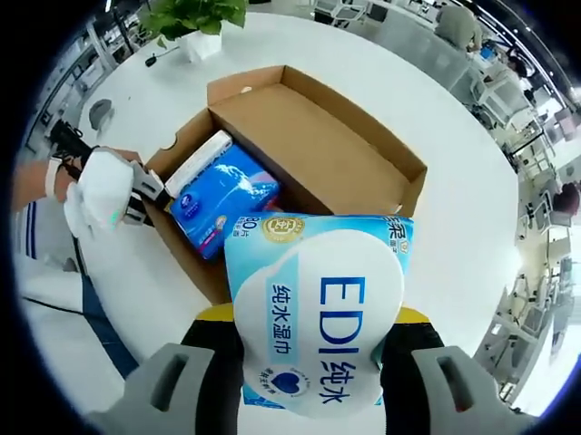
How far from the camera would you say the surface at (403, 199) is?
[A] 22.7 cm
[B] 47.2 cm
A
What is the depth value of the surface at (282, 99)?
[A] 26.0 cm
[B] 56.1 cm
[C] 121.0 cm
A
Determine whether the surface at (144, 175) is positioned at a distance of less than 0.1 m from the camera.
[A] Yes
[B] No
B
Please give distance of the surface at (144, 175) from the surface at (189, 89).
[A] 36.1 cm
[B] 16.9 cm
A
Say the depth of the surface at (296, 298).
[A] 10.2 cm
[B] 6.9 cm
B
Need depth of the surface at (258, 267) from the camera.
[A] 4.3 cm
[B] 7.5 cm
B
